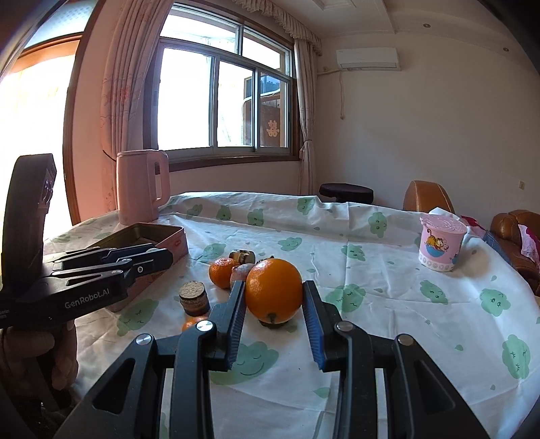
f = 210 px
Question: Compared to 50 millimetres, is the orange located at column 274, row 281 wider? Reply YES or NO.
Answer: NO

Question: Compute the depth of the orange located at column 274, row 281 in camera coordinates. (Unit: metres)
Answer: around 0.111 metres

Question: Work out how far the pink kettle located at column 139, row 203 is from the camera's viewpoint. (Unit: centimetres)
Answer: around 50.2 centimetres

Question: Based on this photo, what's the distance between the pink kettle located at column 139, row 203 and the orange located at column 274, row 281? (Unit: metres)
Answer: around 0.557 metres

